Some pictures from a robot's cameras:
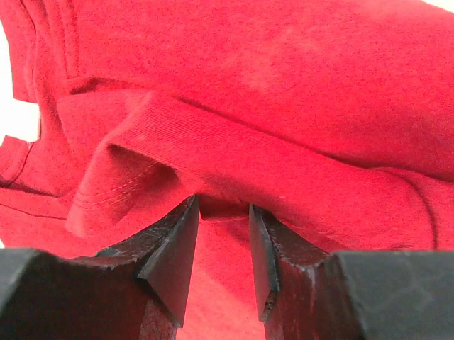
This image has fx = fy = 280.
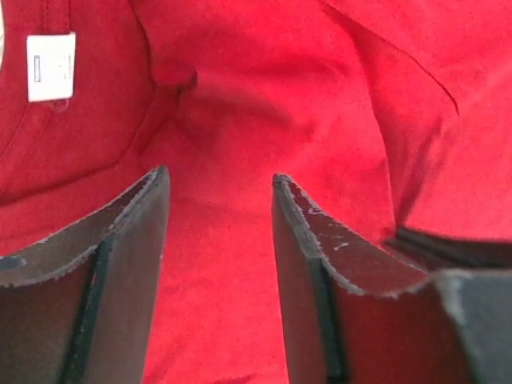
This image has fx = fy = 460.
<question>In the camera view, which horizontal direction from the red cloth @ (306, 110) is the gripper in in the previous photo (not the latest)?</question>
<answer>left</answer>
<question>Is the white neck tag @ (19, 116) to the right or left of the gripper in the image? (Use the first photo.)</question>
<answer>left</answer>
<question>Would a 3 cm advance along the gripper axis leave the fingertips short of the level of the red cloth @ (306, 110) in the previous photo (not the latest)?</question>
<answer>No</answer>
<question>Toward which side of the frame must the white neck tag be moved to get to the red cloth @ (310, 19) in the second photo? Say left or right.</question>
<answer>right</answer>
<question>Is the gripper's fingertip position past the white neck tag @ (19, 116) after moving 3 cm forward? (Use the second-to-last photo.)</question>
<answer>No</answer>
